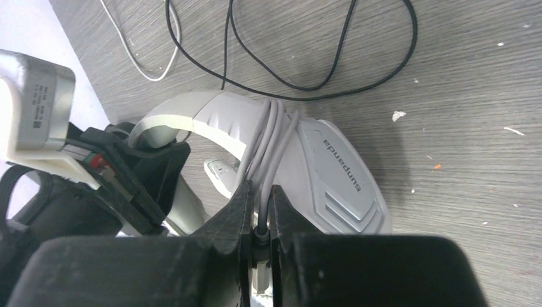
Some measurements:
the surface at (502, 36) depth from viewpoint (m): 0.146
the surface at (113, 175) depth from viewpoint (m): 0.168
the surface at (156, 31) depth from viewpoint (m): 0.340
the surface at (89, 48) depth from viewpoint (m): 0.490
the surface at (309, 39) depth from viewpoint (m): 0.217
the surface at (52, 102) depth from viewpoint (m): 0.127
